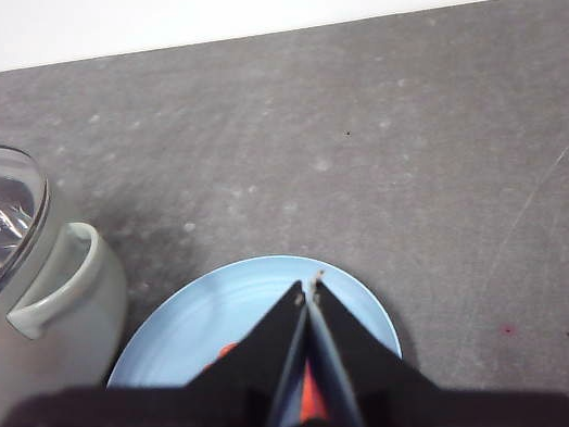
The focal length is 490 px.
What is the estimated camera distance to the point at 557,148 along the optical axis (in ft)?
1.403

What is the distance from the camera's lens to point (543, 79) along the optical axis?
50.4 cm

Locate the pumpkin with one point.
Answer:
(226,352)

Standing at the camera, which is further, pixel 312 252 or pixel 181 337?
pixel 312 252

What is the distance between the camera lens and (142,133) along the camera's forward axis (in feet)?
2.059

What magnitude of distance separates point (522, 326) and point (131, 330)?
11.54 inches

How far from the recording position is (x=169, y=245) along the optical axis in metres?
0.466

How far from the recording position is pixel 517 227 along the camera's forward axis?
37.8cm

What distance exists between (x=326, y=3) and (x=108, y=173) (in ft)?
1.309

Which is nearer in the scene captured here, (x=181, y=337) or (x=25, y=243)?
(x=25, y=243)

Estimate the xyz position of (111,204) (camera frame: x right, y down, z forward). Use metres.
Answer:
(-0.184, -0.010, 0.533)

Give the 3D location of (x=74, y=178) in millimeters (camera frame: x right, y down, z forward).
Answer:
(-246, -41, 589)

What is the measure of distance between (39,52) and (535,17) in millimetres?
791

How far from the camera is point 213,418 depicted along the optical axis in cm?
5.4

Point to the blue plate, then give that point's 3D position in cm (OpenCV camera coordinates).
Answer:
(202, 325), at (-6.3, 8.6, 38.3)

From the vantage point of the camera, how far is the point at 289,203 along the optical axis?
0.465 meters

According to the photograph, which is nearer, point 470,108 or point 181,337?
point 181,337

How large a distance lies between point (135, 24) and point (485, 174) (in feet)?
2.046

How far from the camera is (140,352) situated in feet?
1.195
